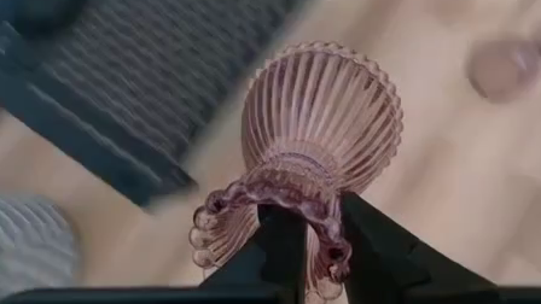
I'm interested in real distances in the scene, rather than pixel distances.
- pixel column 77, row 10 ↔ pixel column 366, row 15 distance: 0.281 meters
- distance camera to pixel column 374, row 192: 0.403 meters
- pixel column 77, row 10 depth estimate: 0.274 meters
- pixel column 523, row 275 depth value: 0.398 meters
